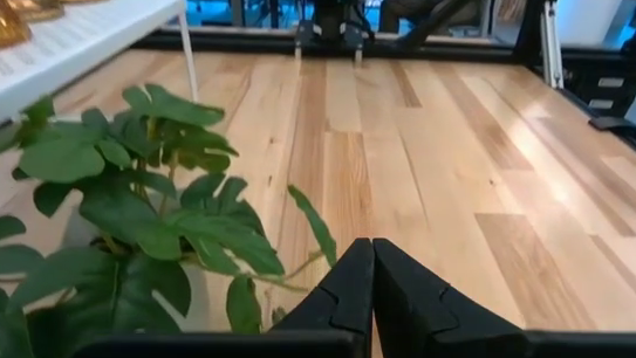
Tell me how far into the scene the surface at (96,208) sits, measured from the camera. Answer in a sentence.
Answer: In camera coordinates, the surface at (96,208) has a depth of 0.147 m.
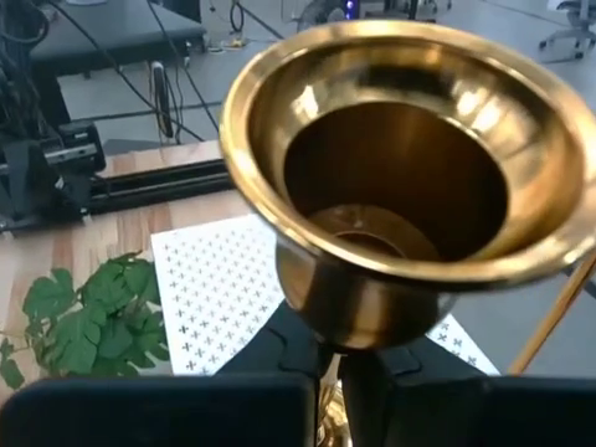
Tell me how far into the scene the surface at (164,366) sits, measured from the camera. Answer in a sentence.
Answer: In camera coordinates, the surface at (164,366) has a depth of 0.334 m.
